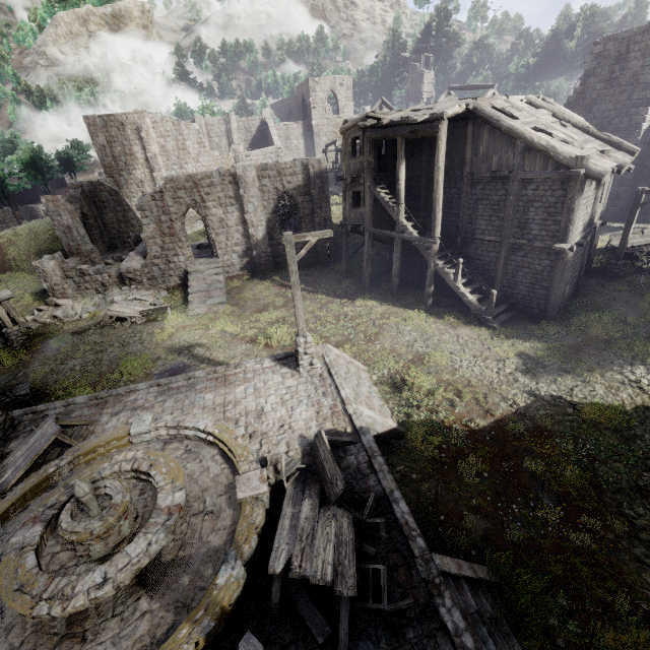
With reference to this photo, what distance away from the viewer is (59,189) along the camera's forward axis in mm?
75312

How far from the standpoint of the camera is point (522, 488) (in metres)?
8.73

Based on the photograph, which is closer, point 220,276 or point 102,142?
point 220,276

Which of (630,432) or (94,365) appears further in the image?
(94,365)

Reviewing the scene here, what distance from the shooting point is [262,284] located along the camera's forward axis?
23594 millimetres

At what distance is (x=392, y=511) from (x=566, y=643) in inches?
147

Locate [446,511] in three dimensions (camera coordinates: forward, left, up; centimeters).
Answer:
(837, -312, -480)

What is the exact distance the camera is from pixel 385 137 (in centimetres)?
1669

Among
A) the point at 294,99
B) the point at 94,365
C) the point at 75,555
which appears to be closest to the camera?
the point at 75,555

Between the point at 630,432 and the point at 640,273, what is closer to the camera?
the point at 630,432

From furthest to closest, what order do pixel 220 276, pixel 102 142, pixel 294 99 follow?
pixel 294 99
pixel 102 142
pixel 220 276

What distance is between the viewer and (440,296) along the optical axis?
769 inches

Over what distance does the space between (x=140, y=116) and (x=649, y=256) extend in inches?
1796

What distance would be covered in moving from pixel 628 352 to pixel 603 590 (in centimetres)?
938

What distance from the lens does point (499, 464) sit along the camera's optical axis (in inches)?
369

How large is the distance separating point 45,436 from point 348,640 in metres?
8.78

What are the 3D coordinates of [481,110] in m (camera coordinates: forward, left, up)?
(14.73, -7.11, 9.73)

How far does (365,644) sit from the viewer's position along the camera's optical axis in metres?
5.17

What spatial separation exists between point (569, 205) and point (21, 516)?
65.8 ft

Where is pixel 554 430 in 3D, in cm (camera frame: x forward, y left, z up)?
(1027, -724, -332)

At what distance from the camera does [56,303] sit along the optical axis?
72.8 feet

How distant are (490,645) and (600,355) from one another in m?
11.6

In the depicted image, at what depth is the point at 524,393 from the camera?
11.8 metres
